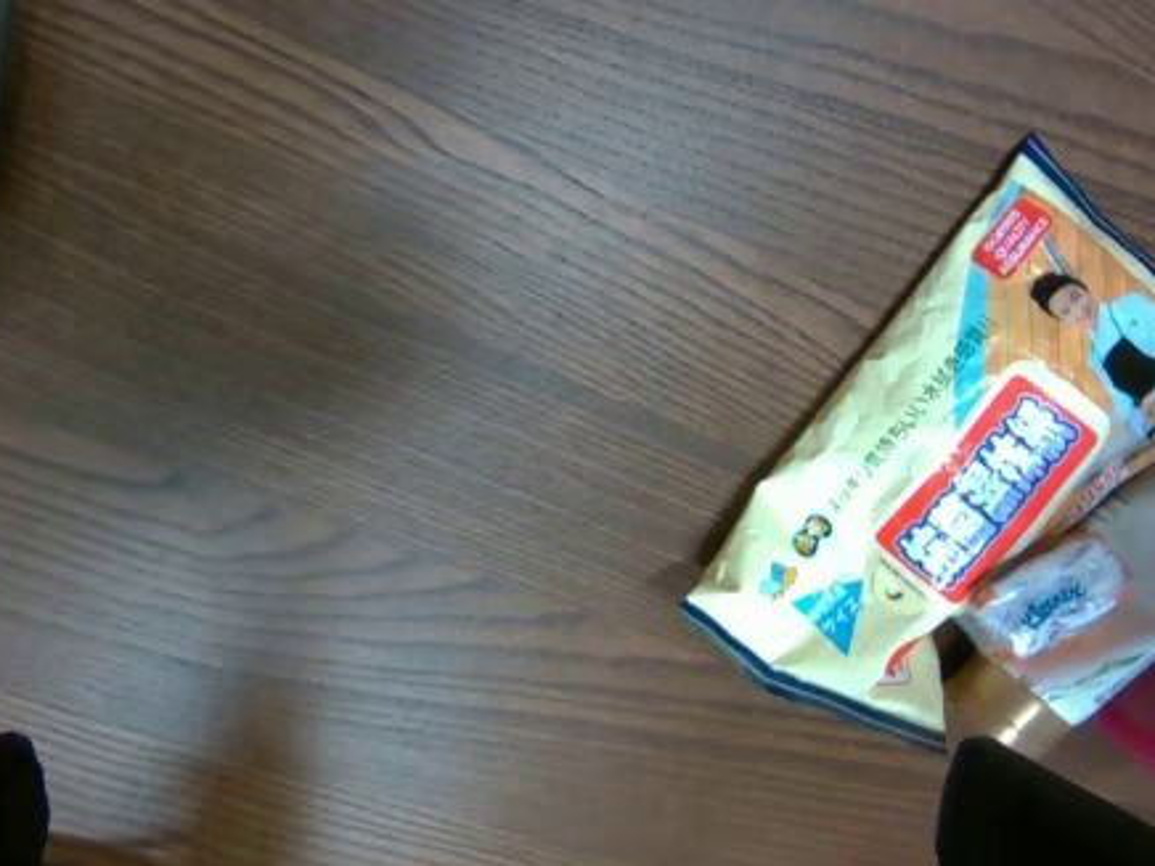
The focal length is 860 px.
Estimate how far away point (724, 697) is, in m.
0.399
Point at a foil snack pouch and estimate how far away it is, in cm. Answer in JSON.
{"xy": [1045, 369], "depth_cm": 32.8}
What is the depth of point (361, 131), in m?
0.304
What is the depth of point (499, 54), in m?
0.300
